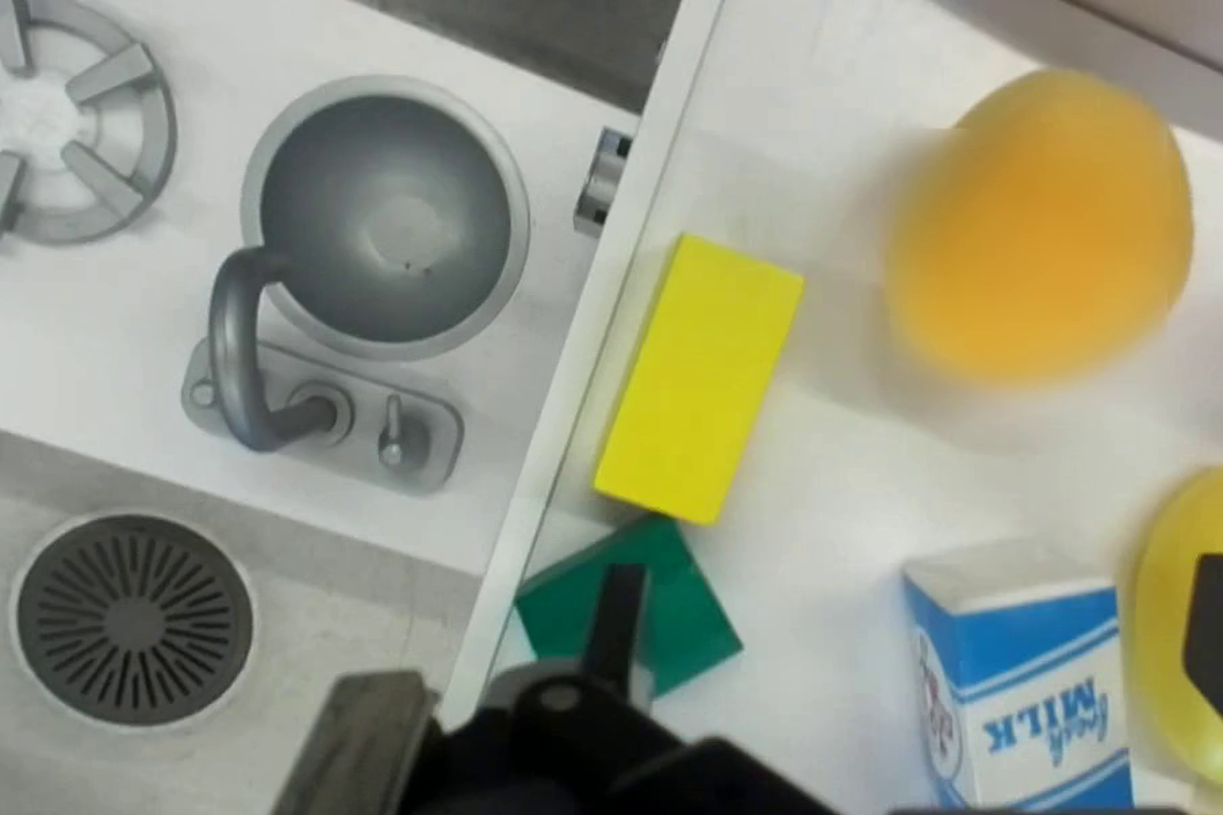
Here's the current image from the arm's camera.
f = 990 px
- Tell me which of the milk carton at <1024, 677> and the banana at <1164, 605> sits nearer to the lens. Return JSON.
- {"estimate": "milk carton"}
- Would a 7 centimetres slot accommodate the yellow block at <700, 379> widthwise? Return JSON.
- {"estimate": true}
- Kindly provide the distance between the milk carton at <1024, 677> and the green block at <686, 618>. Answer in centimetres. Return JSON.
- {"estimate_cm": 7.8}
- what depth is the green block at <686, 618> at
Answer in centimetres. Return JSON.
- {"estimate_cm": 22.3}
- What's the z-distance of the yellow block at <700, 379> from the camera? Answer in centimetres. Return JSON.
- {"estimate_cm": 21.2}
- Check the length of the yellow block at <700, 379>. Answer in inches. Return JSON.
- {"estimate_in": 2.3}
